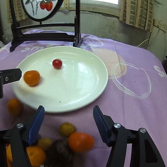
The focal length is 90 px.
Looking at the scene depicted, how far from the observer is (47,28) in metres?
0.913

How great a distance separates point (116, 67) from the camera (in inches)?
11.44

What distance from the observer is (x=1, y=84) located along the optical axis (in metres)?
0.056

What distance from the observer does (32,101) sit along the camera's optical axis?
0.592 feet

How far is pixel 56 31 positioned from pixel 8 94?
465 millimetres

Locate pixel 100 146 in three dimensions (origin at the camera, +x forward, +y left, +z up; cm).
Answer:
(14.5, -3.7, -11.6)

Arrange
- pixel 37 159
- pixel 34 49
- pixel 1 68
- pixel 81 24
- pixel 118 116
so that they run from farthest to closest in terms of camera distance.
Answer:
1. pixel 81 24
2. pixel 34 49
3. pixel 1 68
4. pixel 118 116
5. pixel 37 159

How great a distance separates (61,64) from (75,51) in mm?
86

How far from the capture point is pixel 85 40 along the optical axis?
1.429 feet

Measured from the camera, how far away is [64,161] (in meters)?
0.105

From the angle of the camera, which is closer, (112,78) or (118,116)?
(118,116)

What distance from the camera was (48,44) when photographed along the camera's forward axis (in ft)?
1.264

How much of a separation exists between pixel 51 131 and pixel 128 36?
41.05 inches

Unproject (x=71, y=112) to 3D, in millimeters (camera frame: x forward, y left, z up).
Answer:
(189, 23, -60)

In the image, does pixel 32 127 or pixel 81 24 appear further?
pixel 81 24

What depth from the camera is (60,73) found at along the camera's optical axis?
0.260m

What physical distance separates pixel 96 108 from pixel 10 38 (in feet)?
5.226
